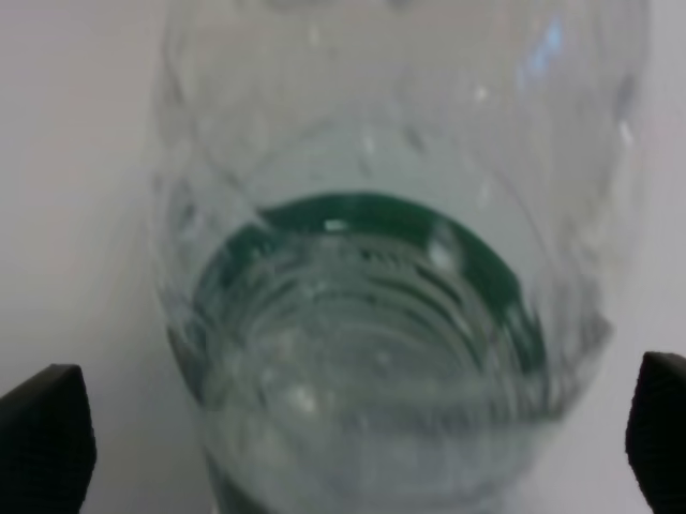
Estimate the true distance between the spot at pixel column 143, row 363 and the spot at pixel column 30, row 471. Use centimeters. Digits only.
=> 9.3
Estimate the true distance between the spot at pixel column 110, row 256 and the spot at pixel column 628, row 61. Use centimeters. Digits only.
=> 25.2
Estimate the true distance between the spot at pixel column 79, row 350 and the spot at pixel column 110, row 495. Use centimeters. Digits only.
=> 4.5
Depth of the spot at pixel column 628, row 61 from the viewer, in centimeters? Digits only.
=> 31.5
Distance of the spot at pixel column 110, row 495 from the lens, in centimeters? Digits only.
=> 16.5
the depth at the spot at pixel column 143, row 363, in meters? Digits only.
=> 0.190
